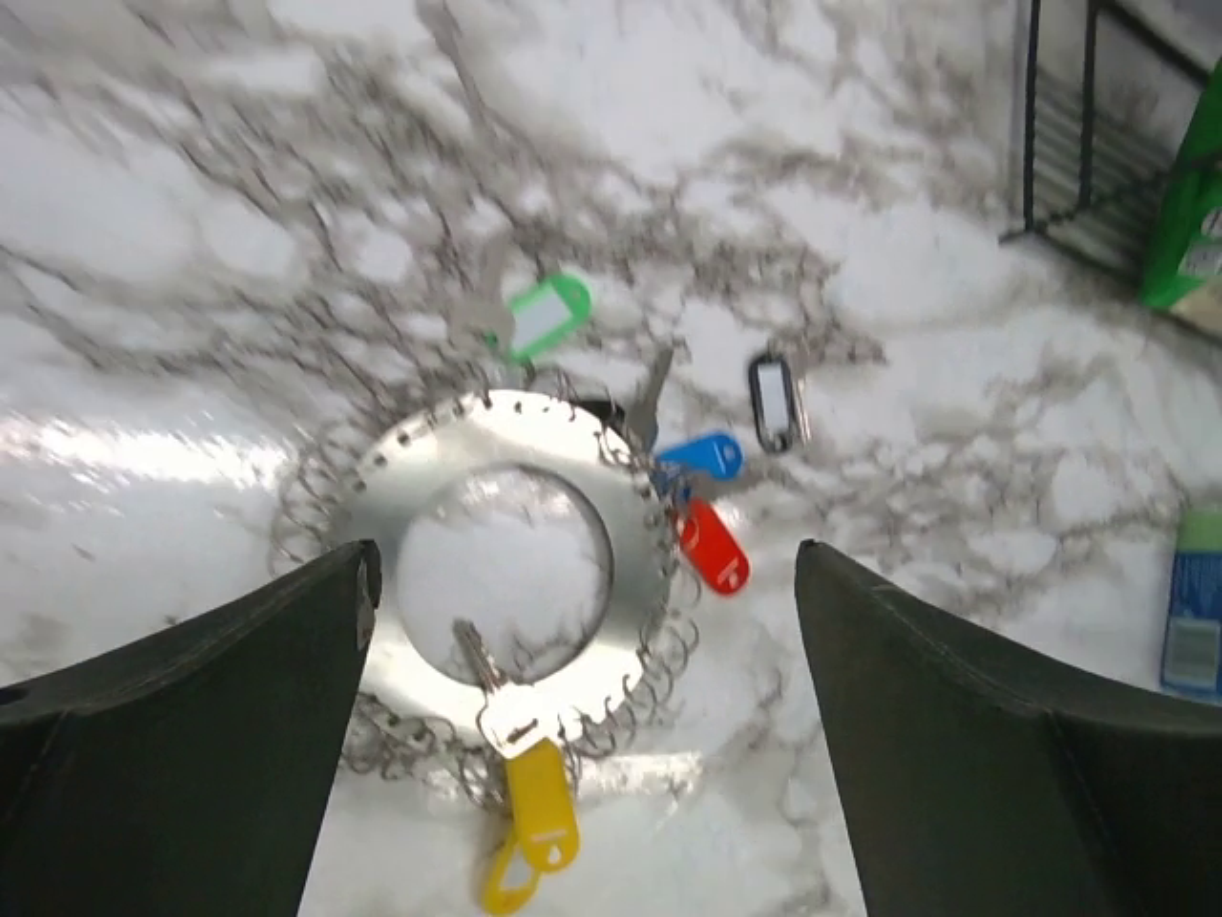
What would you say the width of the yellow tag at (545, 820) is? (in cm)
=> Around 2.2 cm across.
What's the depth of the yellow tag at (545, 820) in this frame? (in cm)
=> Its depth is about 26.8 cm.
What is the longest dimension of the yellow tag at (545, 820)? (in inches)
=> Probably 1.7 in.
